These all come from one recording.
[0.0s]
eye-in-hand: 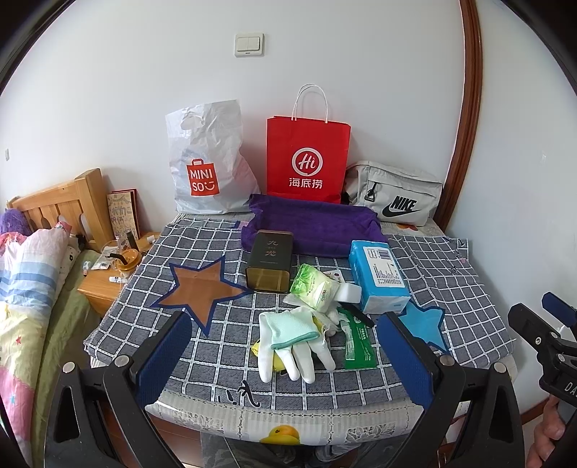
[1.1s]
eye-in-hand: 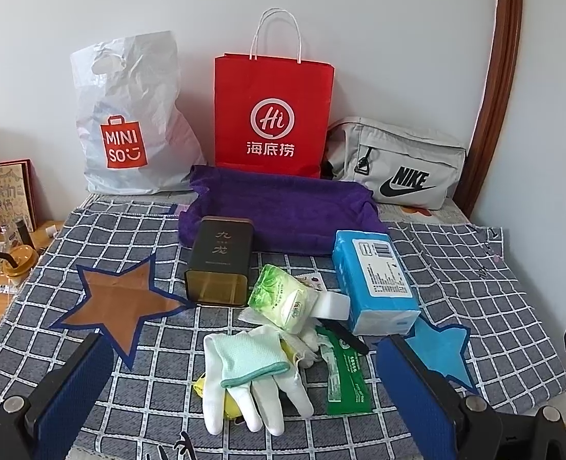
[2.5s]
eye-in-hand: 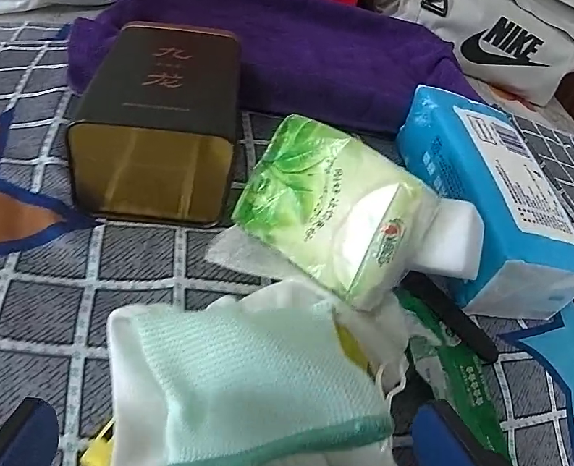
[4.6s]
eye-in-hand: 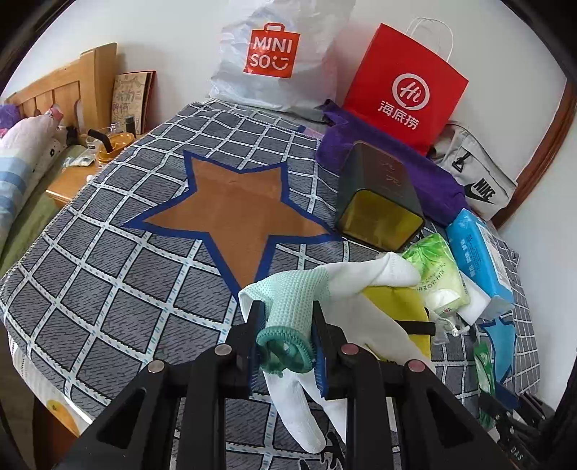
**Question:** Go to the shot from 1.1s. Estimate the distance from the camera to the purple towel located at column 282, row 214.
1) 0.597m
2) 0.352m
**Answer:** 1

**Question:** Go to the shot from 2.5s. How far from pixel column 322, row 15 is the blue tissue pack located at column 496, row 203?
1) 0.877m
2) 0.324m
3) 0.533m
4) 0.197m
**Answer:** 2

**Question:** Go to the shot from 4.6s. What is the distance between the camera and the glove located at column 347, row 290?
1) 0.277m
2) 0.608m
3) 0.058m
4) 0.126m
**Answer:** 4

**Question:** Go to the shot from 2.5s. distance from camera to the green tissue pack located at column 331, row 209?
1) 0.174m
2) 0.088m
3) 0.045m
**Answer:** 1

